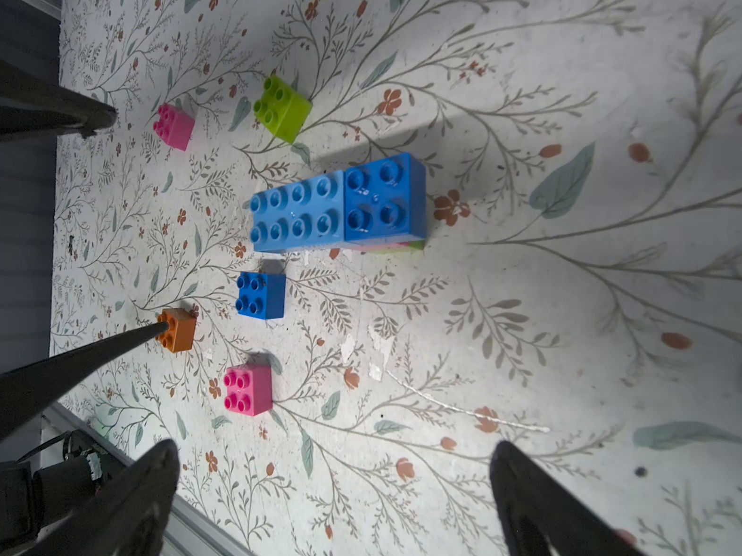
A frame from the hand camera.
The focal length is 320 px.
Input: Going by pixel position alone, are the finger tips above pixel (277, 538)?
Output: Yes.
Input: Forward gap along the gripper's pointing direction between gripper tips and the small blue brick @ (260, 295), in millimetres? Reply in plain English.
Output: The forward distance from the fingertips along the approach axis to the small blue brick @ (260, 295) is 141 mm.
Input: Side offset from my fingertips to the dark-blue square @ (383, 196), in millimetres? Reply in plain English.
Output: The arm's lateral step to align the jaws with the dark-blue square @ (383, 196) is 18 mm to the right.
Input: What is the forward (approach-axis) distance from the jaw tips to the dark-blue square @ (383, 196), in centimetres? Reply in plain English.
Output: The axial distance from the jaws to the dark-blue square @ (383, 196) is 7.3 cm.
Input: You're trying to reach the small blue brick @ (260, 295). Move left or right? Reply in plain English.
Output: The small blue brick @ (260, 295) lies to the gripper's left.
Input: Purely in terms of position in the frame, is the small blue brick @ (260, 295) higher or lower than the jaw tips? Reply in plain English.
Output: In the frame, the small blue brick @ (260, 295) appears higher than the jaw tips.
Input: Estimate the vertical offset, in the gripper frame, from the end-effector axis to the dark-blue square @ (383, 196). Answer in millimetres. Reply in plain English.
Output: The up/down move of the end effector in its own frame that lines it up with the dark-blue square @ (383, 196) is 56 mm up.
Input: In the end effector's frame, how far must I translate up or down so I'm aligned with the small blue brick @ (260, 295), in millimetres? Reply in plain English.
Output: The gripper's vertical error to the small blue brick @ (260, 295), expressed in its own frame, is 28 mm down.
